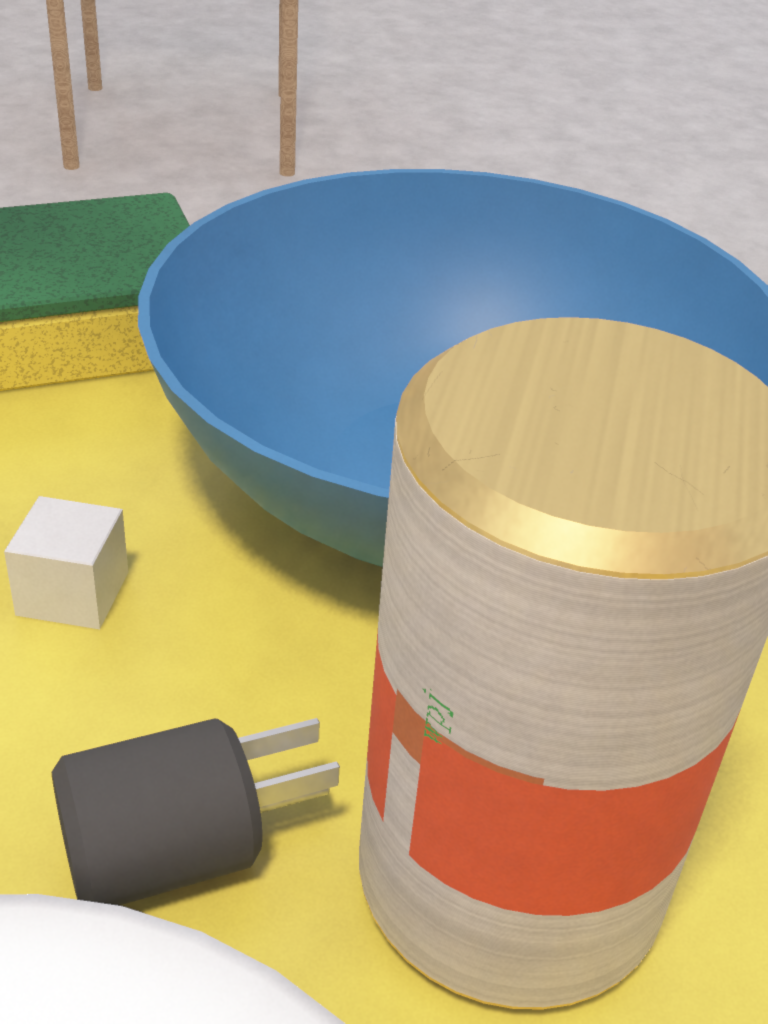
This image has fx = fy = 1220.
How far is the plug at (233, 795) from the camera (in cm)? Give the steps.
True size ≈ 5.7 cm
Edges: (63, 837), (339, 769)
Apparent size = √((339 − 63)² + (837 − 769)²) = 284 px
Depth = focal length × true size / apparent size = 1220 × 5.7 / 284 = 24.5 cm
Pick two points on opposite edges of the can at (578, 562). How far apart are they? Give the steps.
True size ≈ 13.2 cm
Edges: (540, 1008), (599, 319)
Apparent size = √((599 − 540)² + (1008 − 319)²) = 692 px
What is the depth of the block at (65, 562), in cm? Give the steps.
True size ≈ 3.1 cm
Edges: (56, 621), (75, 502)
Apparent size = √((75 − 56)² + (621 − 502)²) = 121 px
Depth = focal length × true size / apparent size = 1220 × 3.1 / 121 = 31.3 cm
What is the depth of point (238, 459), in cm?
28.9
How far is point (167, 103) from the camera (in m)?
2.413
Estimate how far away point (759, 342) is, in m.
0.353
